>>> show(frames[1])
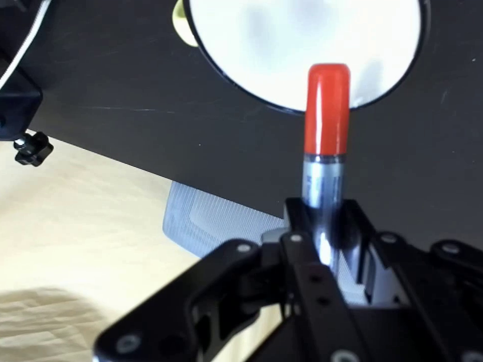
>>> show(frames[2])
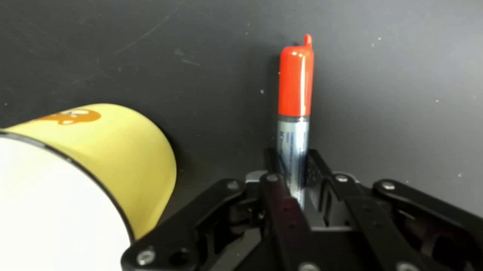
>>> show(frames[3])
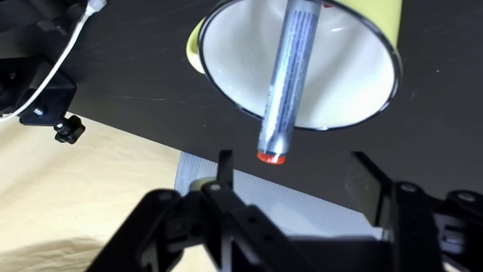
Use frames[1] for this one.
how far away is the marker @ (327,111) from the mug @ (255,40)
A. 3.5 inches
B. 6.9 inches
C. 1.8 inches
C.
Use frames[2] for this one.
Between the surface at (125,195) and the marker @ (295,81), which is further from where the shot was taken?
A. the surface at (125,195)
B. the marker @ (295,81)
B.
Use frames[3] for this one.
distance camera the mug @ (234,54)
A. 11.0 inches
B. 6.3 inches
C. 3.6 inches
B.
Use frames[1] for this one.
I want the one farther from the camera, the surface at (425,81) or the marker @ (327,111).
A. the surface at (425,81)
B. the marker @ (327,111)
A.
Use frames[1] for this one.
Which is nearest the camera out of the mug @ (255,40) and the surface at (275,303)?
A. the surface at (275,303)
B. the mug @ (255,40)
A.
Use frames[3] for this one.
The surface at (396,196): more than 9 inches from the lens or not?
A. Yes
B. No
B.
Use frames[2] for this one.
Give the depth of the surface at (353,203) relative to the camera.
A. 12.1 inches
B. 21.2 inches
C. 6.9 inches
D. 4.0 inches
D.
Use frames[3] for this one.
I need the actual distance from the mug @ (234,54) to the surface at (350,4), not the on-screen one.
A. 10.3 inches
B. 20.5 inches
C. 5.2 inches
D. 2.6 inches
D.
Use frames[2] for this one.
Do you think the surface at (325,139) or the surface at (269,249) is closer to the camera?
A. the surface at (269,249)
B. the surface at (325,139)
A.
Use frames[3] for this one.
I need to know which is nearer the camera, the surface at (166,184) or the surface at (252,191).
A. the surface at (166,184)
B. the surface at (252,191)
B.
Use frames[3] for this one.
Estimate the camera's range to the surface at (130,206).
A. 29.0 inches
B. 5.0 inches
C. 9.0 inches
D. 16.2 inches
A.
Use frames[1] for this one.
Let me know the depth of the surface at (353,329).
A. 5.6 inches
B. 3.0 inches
B.
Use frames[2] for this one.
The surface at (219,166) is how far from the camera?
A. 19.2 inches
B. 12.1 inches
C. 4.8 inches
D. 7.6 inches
D.
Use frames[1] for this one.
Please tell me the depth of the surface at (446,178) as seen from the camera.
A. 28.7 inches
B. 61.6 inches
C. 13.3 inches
C.
